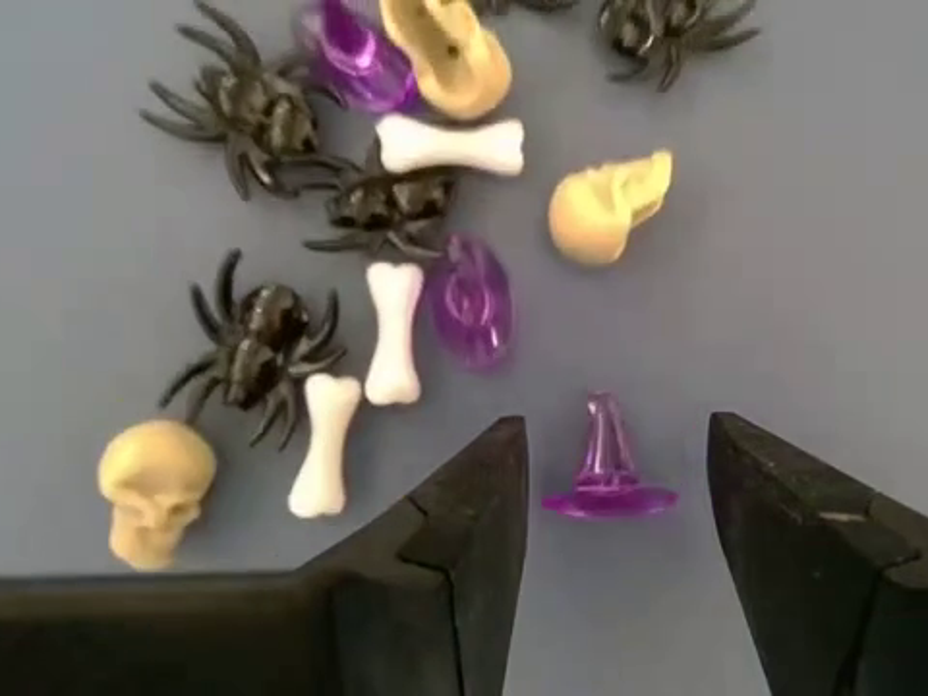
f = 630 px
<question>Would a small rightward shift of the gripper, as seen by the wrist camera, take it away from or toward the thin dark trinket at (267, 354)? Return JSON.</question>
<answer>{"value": "away from"}</answer>
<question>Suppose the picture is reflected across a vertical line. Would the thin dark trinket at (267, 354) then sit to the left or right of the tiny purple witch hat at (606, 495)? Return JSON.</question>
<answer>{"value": "right"}</answer>
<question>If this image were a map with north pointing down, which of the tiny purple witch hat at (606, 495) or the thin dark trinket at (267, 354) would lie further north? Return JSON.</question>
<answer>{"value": "the tiny purple witch hat"}</answer>
